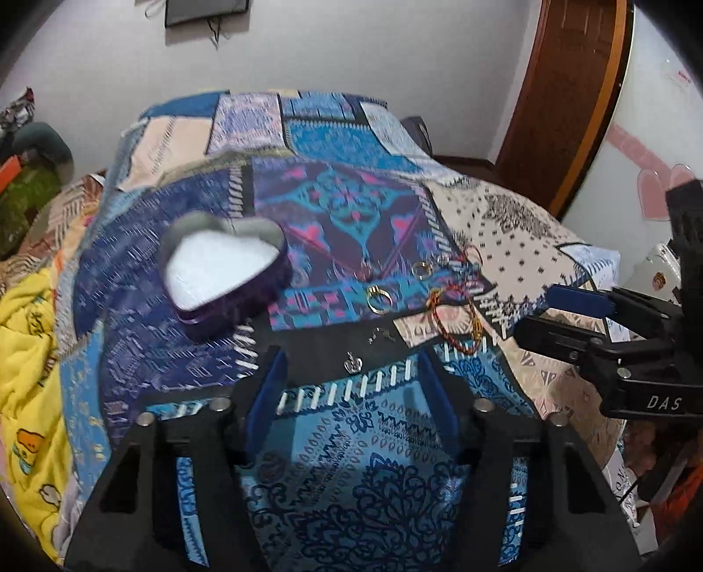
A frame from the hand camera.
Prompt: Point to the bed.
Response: (334, 439)

